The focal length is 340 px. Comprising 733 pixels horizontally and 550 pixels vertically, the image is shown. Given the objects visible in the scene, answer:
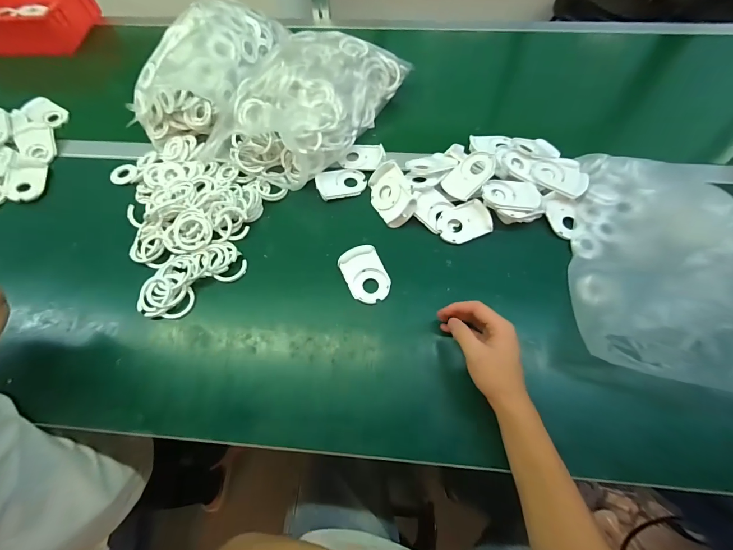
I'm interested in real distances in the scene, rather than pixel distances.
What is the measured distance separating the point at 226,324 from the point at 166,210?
0.218 metres

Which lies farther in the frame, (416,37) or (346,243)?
(416,37)

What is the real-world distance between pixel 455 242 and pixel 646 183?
29.8cm

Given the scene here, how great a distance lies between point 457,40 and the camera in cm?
202.5

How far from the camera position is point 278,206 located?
1.835ft

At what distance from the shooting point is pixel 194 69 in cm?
56.0

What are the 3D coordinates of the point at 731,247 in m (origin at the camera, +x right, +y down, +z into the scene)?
(0.402, -0.030, 0.371)

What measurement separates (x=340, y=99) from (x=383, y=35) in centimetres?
174.2

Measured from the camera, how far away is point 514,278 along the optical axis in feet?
1.598

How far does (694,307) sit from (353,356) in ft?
1.268

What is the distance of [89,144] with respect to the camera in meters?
0.700

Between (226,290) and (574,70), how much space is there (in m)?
2.203

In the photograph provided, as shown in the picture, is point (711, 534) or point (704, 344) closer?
point (704, 344)

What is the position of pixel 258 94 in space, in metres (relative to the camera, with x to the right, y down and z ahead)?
(-0.179, -0.297, 0.553)

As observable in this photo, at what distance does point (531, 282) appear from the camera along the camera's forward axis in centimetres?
48.0

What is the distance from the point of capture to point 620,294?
1.316 feet

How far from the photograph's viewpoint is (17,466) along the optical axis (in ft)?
1.200

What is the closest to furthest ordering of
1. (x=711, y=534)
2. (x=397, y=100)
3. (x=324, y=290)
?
(x=324, y=290) → (x=711, y=534) → (x=397, y=100)

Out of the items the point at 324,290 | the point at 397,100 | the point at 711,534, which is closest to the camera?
the point at 324,290

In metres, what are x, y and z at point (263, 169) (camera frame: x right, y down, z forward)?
(-0.177, -0.180, 0.572)

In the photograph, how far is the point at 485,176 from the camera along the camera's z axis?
1.692 feet

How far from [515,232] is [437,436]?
1.060ft

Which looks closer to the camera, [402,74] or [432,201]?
[432,201]
